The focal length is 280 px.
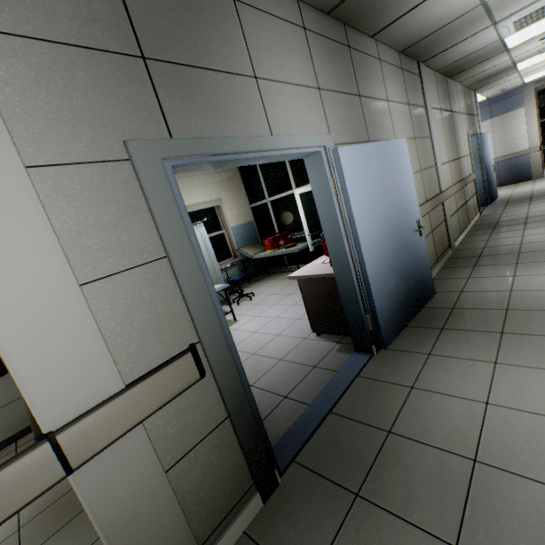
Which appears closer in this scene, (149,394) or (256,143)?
(149,394)

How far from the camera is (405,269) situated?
323 cm

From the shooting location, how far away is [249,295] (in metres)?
6.68

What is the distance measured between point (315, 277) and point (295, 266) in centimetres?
486

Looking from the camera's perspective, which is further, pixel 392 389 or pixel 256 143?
pixel 392 389

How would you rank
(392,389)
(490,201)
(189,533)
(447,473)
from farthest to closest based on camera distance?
1. (490,201)
2. (392,389)
3. (447,473)
4. (189,533)

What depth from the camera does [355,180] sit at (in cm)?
265

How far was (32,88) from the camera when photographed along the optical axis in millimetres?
1125

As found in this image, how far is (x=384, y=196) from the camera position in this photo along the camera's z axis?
2.99m

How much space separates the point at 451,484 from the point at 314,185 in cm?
233

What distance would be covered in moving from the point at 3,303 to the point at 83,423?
0.54 meters

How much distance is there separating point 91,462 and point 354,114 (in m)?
3.42

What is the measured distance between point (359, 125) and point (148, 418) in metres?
3.20

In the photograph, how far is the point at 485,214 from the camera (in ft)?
24.3

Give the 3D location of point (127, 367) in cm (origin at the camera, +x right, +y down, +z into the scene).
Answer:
(-66, 43, 130)

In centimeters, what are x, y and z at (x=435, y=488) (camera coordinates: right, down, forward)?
(90, 119, 156)

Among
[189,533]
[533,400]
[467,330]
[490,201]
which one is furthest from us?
[490,201]

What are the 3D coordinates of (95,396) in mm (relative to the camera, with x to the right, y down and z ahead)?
(-730, 510, 1188)

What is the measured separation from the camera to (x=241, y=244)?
26.9ft

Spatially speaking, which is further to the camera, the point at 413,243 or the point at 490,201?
the point at 490,201

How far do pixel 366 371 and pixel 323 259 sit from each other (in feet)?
5.26

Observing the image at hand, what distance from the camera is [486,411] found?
191 cm

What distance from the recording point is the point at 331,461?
1911 millimetres
